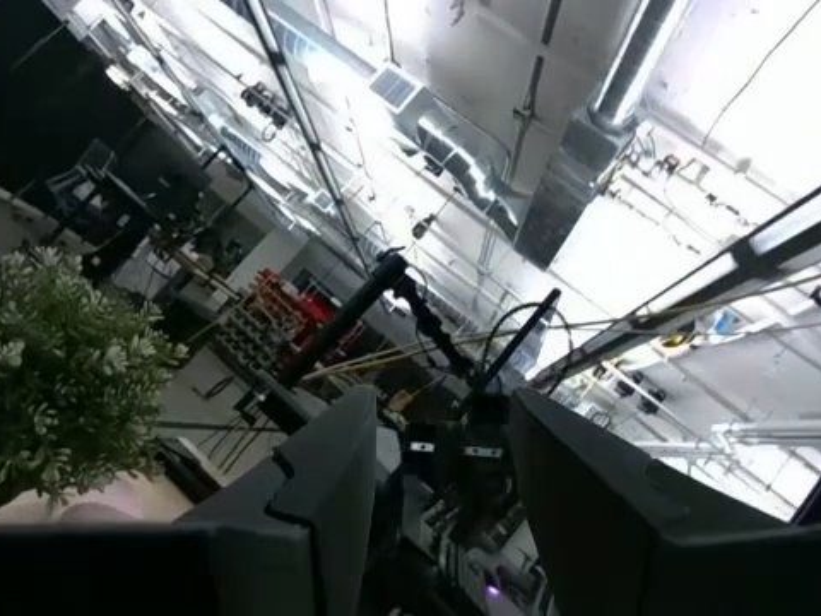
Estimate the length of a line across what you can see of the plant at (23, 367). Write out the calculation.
Real size ≈ 16.0 cm
Opposite edges: (0, 262), (52, 497)
Size in pixels = √((52 - 0)² + (497 - 262)²) = 241 px
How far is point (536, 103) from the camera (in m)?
2.940
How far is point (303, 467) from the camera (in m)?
0.071
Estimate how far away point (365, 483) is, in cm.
8.5
